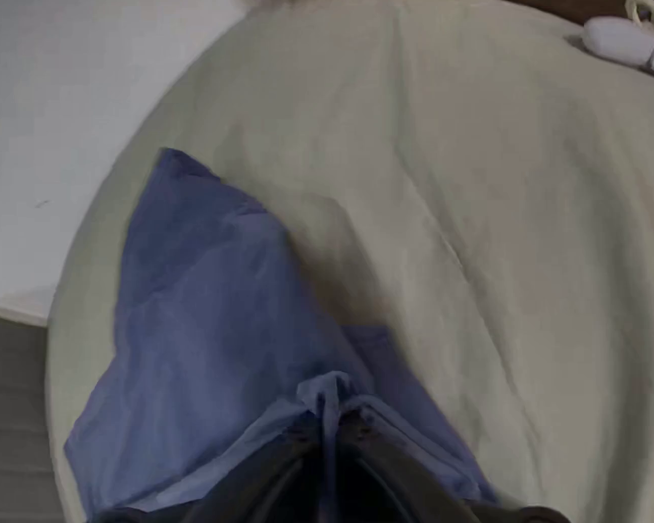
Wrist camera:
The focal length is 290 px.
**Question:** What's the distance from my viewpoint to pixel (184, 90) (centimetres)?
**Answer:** Somewhere near 48.8 cm.

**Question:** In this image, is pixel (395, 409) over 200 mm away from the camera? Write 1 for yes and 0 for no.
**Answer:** 0

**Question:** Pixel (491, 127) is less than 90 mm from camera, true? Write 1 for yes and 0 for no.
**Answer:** 0

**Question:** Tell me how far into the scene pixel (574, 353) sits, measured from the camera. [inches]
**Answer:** Estimated at 3.5 in.

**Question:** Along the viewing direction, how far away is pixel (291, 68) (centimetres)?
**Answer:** The depth is 27.6 cm.

